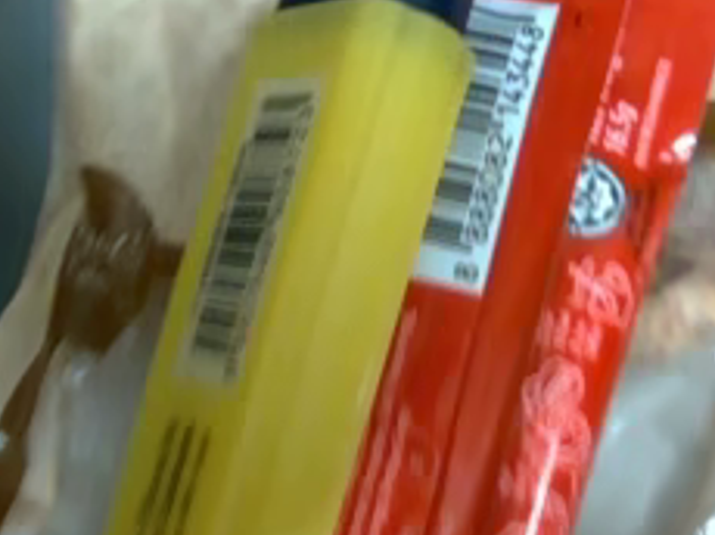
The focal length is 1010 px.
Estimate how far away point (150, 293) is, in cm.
12.5
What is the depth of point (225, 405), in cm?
9.3
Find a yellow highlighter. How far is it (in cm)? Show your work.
Location: (359, 63)
Edge pixels: (138, 419), (347, 480)
Apparent span = sqrt((347 - 138)^2 + (480 - 419)^2) = 218 px
True span ≈ 2.2 cm
Distance from the camera = focal length * true span / apparent span = 1010 * 2.2 / 218 = 10.2 cm
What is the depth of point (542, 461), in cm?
9.8
